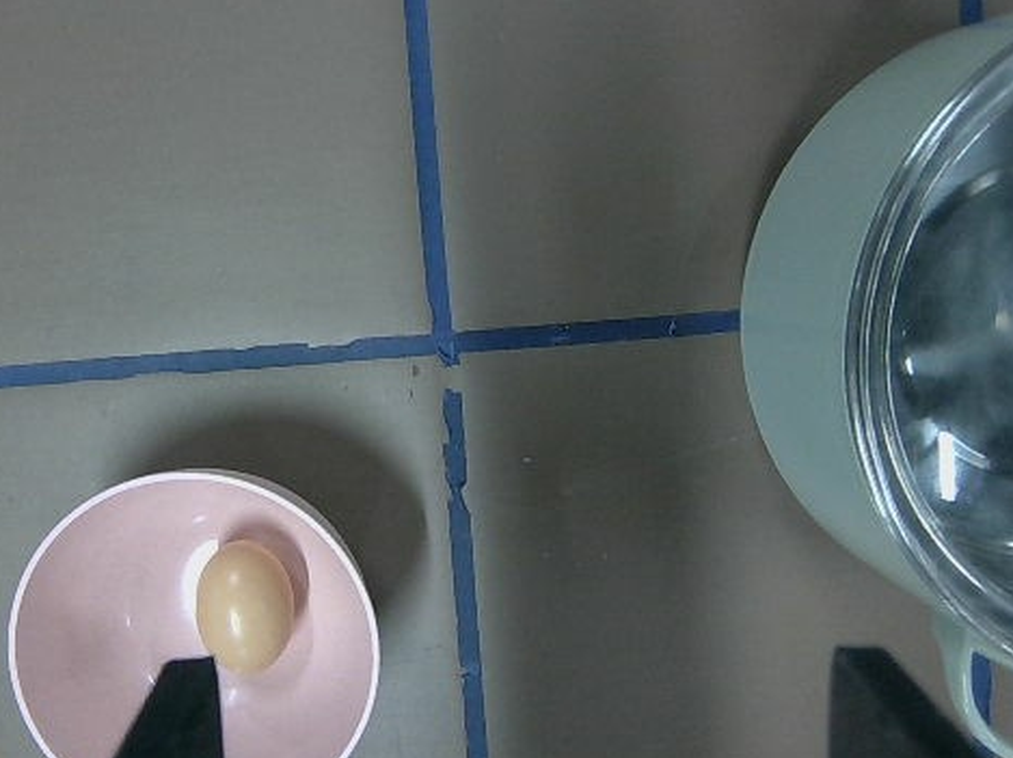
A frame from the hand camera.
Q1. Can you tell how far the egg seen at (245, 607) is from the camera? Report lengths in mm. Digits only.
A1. 431

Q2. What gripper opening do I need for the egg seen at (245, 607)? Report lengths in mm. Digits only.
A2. 43

